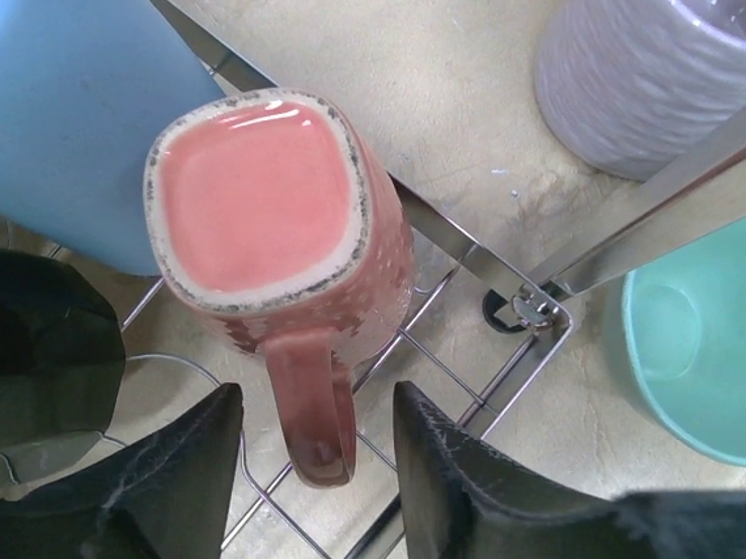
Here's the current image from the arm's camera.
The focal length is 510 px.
Hey, is the teal cup at (681, 326) within 7 cm of your fingertips right now? (yes/no)

No.

Hey, is the pink cup at (279, 228) within 5 cm of your fingertips right now? (yes/no)

No.

